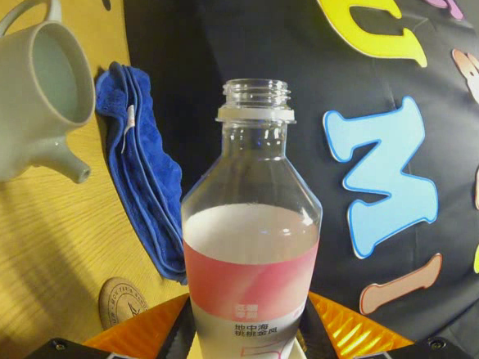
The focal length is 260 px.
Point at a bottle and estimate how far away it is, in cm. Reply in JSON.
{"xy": [250, 203], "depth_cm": 8.7}
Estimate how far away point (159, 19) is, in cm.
42.9
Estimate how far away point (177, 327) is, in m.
0.095
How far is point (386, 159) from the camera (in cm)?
48.9
